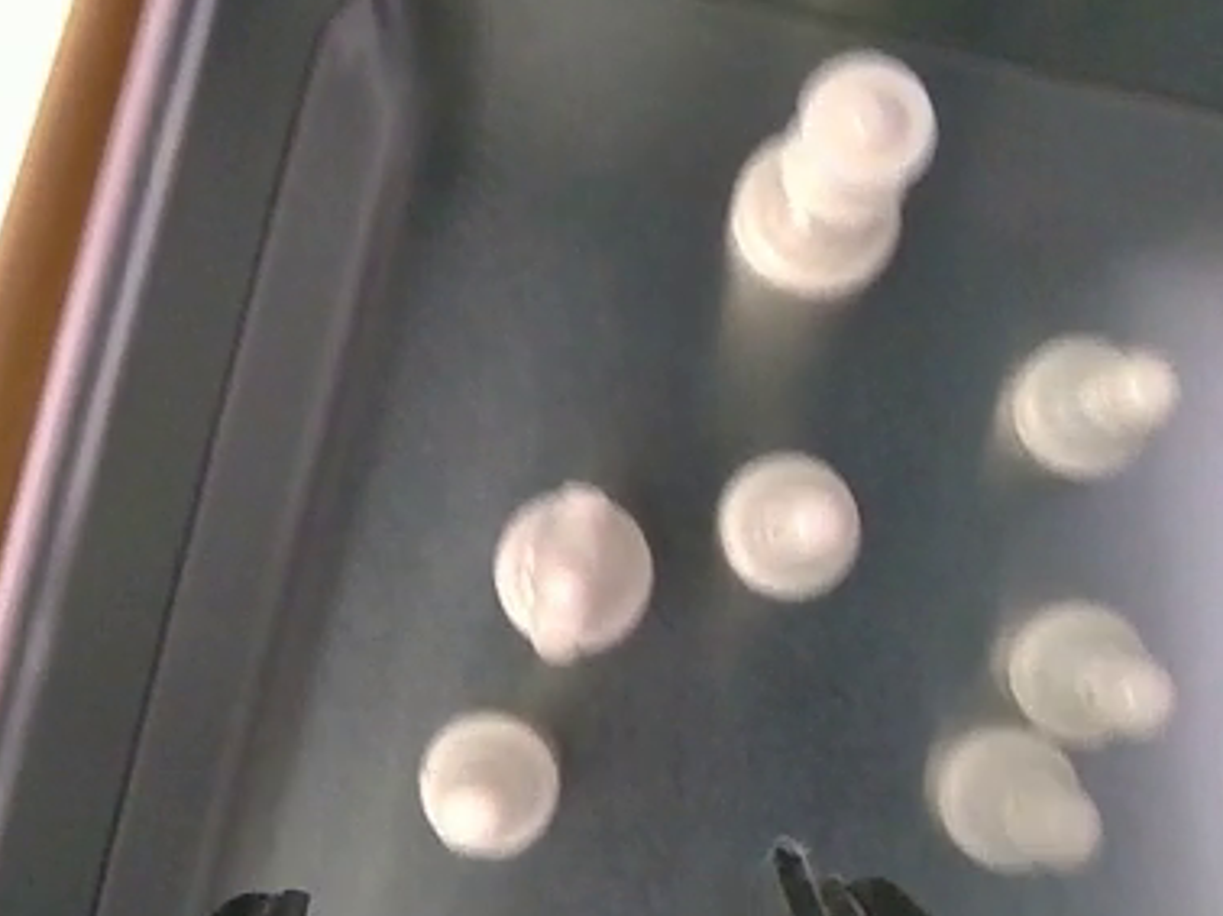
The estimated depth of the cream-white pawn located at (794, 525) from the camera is 15.9 cm.
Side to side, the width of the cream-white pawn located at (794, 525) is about 1.6 cm.
